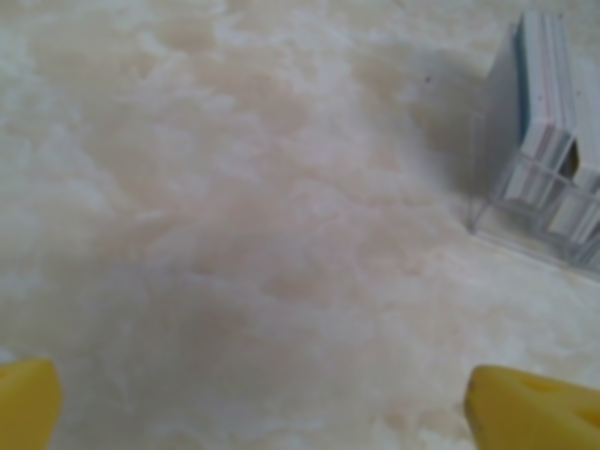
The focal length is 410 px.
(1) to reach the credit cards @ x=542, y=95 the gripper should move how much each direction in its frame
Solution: 0.124 m to the right, 0.048 m up and 0.121 m forward
